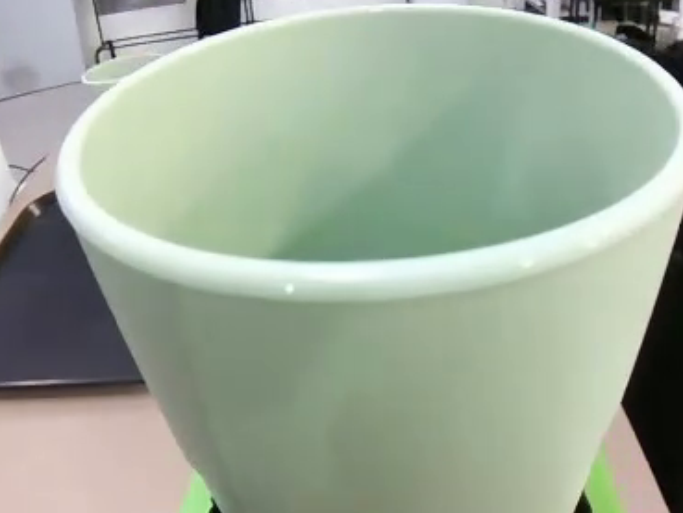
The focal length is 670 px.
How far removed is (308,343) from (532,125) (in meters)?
0.068

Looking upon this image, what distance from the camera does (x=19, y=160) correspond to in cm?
315.3

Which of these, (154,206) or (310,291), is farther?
(154,206)

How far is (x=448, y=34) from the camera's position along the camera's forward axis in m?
0.115

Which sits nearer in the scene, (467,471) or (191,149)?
(467,471)

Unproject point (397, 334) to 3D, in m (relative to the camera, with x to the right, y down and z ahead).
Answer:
(0.005, 0.007, 0.063)

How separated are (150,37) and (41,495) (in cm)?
425.8

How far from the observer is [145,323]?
0.234 ft

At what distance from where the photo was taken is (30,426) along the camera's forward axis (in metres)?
0.454

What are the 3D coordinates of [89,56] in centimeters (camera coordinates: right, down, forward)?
(-165.6, -130.5, 407.2)

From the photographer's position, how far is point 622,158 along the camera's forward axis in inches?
3.67

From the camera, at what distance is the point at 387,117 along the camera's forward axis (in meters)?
0.123

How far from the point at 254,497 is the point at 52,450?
1.348 feet

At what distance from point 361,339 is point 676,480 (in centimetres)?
71.1

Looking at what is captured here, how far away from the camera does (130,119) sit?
3.79 inches

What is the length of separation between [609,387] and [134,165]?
0.244ft

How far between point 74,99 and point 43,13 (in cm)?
63.8

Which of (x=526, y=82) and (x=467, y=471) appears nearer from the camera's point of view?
(x=467, y=471)

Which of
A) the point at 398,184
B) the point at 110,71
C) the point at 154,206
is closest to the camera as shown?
the point at 154,206

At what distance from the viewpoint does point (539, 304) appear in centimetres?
6.4

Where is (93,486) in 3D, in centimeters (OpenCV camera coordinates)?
(-16.5, 14.9, 40.6)

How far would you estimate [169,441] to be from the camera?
17.16 inches

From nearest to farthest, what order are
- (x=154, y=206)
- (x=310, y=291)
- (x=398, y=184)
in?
(x=310, y=291) → (x=154, y=206) → (x=398, y=184)
